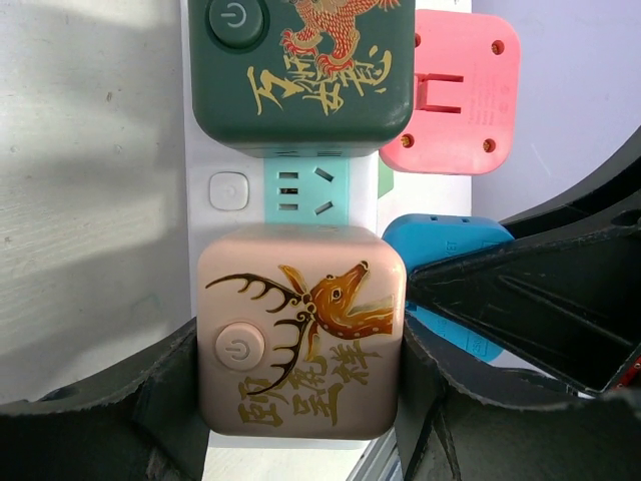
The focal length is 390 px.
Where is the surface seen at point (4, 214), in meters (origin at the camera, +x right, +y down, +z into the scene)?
(-0.097, -0.009, 0.116)

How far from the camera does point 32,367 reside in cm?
12.5

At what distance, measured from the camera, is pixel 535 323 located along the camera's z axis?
0.487ft

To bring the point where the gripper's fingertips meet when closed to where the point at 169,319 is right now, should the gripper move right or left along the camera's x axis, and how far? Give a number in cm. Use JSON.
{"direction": "left", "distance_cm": 5.9}

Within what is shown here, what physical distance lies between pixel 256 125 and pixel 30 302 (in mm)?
95

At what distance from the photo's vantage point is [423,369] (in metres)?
0.084

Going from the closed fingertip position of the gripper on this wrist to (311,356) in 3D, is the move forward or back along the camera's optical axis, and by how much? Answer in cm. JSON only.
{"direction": "back", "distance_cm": 4.8}

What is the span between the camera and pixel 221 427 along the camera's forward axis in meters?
0.066

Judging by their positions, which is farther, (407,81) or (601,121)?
(601,121)

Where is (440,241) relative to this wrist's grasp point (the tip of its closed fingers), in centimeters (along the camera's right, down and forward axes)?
(5.4, -2.6, 1.1)

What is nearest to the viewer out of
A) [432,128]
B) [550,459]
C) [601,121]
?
[550,459]

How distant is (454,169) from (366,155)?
0.052 metres

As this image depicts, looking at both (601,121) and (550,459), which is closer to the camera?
(550,459)

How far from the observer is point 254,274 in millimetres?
99

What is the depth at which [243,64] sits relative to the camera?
0.302 ft

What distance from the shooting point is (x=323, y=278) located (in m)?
0.100

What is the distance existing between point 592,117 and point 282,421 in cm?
63.9

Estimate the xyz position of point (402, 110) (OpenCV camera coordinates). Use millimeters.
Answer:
(19, -33, 96)

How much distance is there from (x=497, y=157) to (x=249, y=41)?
12.3cm

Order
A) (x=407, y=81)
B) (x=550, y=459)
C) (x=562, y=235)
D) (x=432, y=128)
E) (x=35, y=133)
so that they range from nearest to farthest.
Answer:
(x=550, y=459) < (x=407, y=81) < (x=35, y=133) < (x=562, y=235) < (x=432, y=128)

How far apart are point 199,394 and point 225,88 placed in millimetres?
68

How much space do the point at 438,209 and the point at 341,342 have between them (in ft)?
1.315

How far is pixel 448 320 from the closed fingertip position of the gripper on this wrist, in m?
0.062

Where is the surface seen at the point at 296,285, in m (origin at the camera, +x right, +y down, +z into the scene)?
(-0.008, 0.011, 0.100)

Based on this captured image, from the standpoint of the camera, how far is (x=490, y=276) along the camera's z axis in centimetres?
14.9

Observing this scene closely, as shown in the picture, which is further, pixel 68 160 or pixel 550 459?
pixel 68 160

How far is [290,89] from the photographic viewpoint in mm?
94
